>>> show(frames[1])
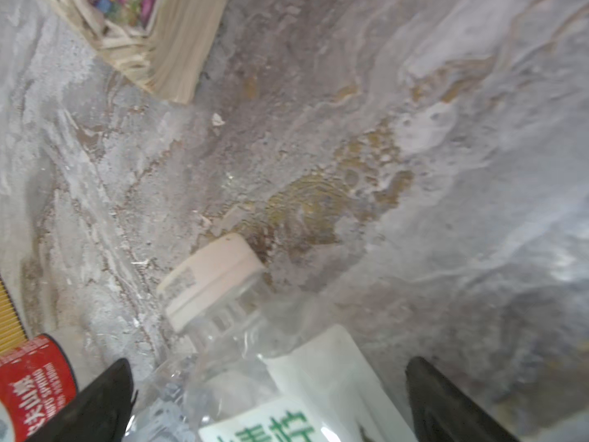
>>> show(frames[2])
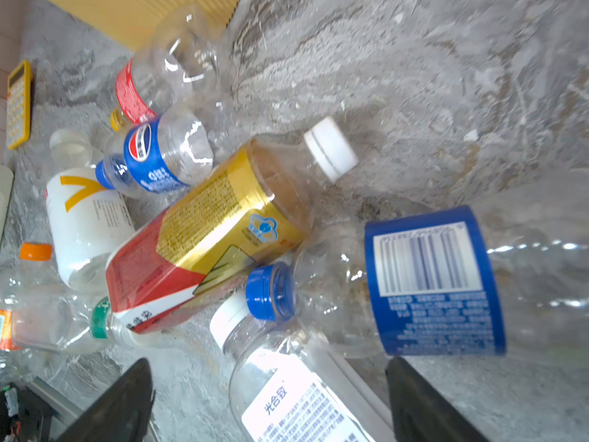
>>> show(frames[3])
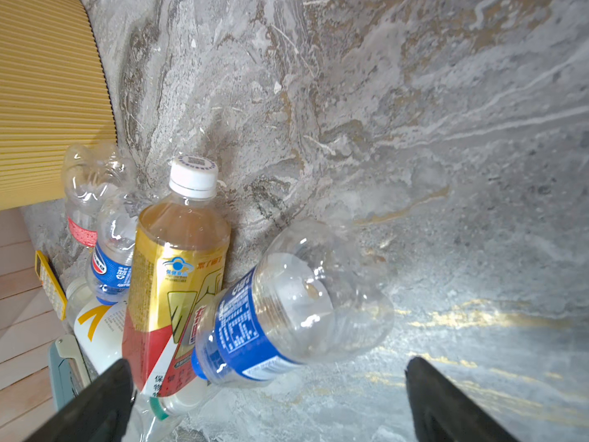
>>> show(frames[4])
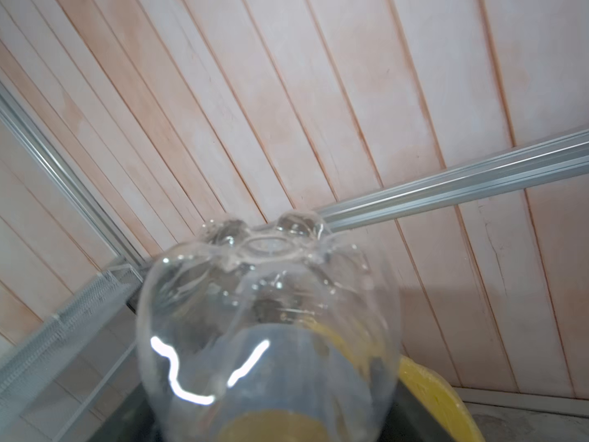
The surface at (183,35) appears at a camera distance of 37.1 cm.
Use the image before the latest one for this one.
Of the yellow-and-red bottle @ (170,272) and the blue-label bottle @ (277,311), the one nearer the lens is the blue-label bottle.
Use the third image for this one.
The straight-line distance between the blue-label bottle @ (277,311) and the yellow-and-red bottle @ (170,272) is 7.8 cm.
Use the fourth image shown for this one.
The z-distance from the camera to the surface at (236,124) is 41.8 cm.
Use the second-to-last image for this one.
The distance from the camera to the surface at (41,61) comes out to 22.9 cm.
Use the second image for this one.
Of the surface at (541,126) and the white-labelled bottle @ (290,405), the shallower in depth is the surface at (541,126).
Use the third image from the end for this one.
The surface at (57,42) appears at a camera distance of 42.6 cm.
